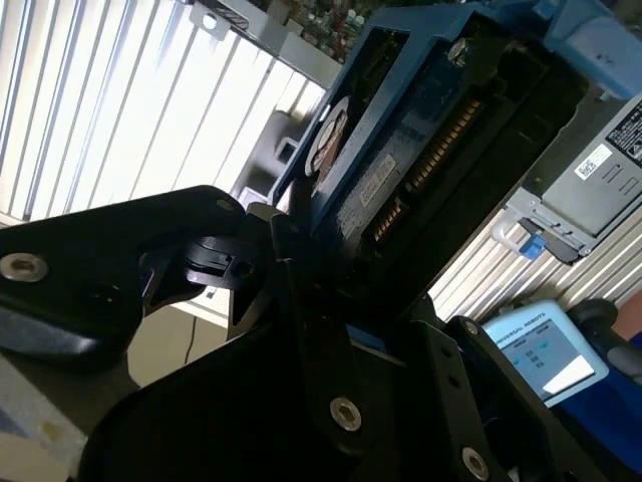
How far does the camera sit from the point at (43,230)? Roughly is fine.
7 cm
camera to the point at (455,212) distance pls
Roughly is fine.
10 cm
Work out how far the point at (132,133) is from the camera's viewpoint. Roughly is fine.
43 cm
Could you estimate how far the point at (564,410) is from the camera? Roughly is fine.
96 cm
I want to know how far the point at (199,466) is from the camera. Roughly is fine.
6 cm
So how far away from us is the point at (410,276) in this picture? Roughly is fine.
11 cm
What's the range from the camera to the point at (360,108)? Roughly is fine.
16 cm
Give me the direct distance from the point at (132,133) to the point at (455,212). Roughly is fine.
43 cm
